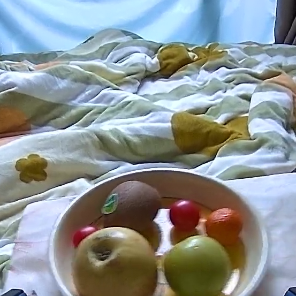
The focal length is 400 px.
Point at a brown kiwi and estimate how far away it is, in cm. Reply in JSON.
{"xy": [136, 205], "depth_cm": 36.3}
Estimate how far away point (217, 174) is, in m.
0.674
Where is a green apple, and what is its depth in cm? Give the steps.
Location: (198, 269)
Edge pixels: (170, 286), (226, 251)
Span in pixels = sqrt((226 - 170)^2 + (286 - 251)^2) = 66 px
Physical span ≈ 5.1 cm
Depth = focal length * physical span / span in pixels = 400 * 5.1 / 66 = 30.9 cm
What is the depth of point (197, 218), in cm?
37.1
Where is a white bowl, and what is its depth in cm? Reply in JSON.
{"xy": [254, 256], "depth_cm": 33.3}
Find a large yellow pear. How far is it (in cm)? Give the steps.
Location: (115, 269)
Edge pixels: (72, 273), (157, 273)
Span in pixels = 157 - 72 = 85 px
Physical span ≈ 6.5 cm
Depth = focal length * physical span / span in pixels = 400 * 6.5 / 85 = 30.6 cm
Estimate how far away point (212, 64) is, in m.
1.079
